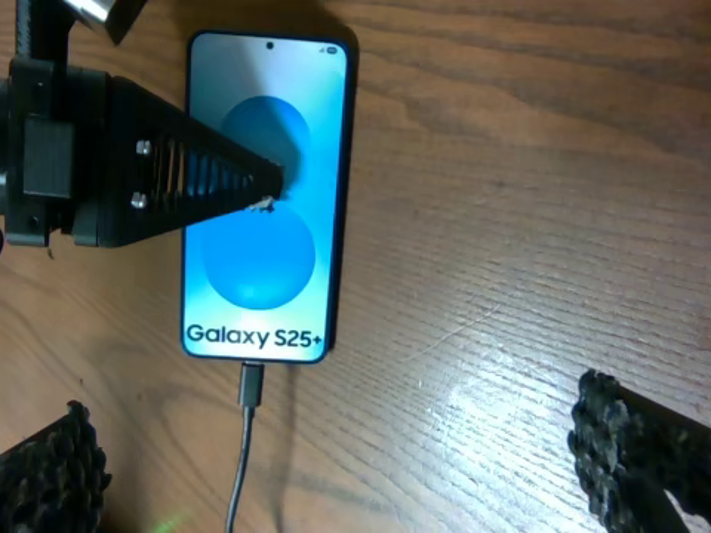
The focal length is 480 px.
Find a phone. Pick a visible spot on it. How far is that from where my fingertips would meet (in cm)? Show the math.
Where the fingertips would meet: pixel (319, 441), depth ~ 9.5 cm
Phone: pixel (270, 83), depth ~ 23.1 cm
Ahead = object depth - fingertip depth = 23.1 - 9.5 = 13.6 cm
Right of the fingertips ~ -2.4 cm
Down from the fingertips ~ -12.2 cm
Total distance = sqrt(ahead**2 + right**2 + down**2) = sqrt(13.6**2 + (-2.4)**2 + (-12.2)**2) = 18.4 cm
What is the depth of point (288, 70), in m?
0.229
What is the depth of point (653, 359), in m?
0.167
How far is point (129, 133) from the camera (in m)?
0.190
